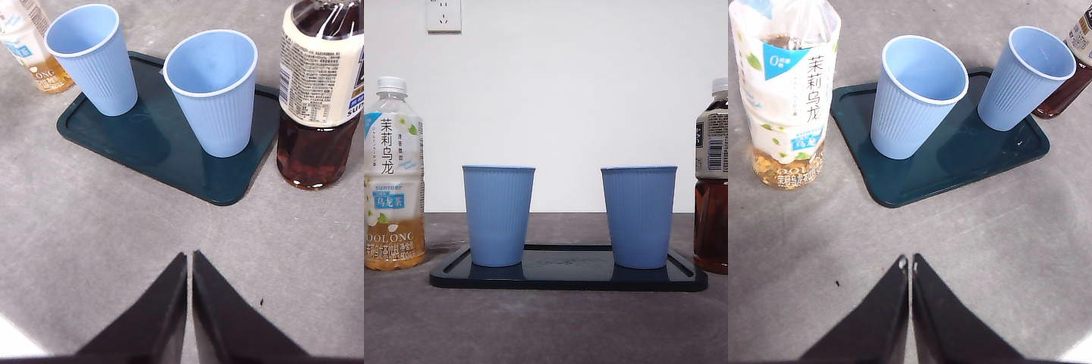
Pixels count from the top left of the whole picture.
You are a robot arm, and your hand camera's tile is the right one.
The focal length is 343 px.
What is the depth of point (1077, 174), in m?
0.467
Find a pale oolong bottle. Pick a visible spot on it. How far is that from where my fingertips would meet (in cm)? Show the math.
Where the fingertips would meet: at (913, 265), depth ≈ 12.3 cm
Pale oolong bottle: at (786, 91), depth ≈ 21.7 cm
Forward = object depth - fingertip depth = 21.7 - 12.3 = 9.4 cm
Right of the fingertips ≈ -7.9 cm
Down from the fingertips ≈ -8.7 cm
Total distance = √(forward² + right² + down²) = √(9.4² + (-7.9)² + (-8.7)²) = 15.0 cm
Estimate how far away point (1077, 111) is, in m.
0.540
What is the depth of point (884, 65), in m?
0.291
